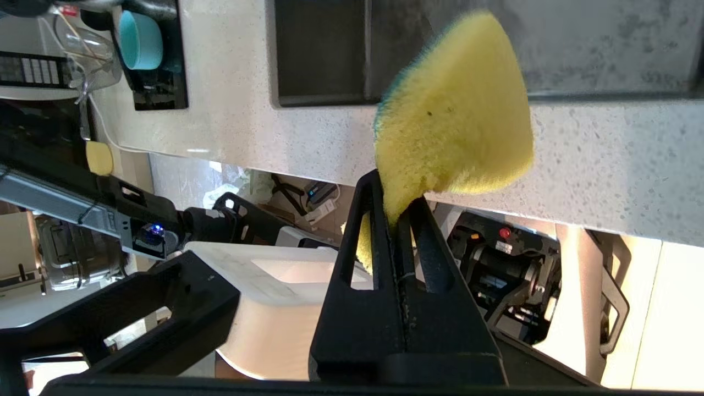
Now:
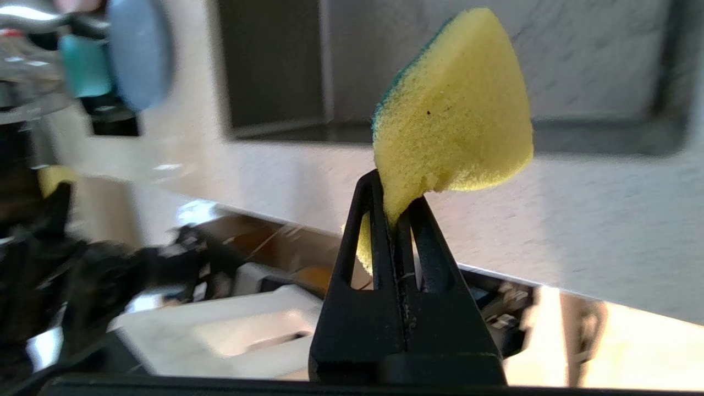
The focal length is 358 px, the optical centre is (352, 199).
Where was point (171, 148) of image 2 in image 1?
[217, 118]
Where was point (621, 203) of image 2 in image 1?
[661, 143]
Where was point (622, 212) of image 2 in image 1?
[662, 151]
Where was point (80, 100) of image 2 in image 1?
[128, 75]
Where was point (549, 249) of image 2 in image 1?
[589, 191]
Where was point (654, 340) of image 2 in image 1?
[675, 338]
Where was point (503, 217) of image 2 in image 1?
[546, 163]
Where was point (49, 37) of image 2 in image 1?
[105, 15]
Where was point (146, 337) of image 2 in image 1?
[215, 259]
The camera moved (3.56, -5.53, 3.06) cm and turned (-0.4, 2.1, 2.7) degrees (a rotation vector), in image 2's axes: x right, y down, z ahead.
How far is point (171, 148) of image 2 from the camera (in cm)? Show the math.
In image 1: (217, 118)
Lens distortion: small
With the camera's turn undone = (217, 118) rotated by (0.4, -2.1, -2.7) degrees = (198, 121)
Parallax in x = 198 − 171 = 27 px
Pixels from centre = 198 − 352 = -154 px
Depth = (focal length × move right − pixels from centre × move ahead) ÷ parallax = (358 × 3.56 − (-154) × 3.06) ÷ 27 = (1274.48 − (-471.24)) ÷ 27 = 1745.72 ÷ 27 = 64.7 cm
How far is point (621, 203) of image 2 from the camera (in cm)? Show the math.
In image 1: (661, 143)
Lens distortion: small
With the camera's turn undone = (661, 143) rotated by (0.4, -2.1, -2.7) degrees = (636, 128)
Parallax in y = 128 − 203 = -75 px
Pixels from centre = 128 − 199 = -71 px
Depth = (focal length × move down − pixels from centre × move ahead) ÷ parallax = (358 × (-5.53) − (-71) × 3.06) ÷ (-75) = (-1979.74 − (-217.26)) ÷ (-75) = -1762.48 ÷ (-75) = 23.5 cm
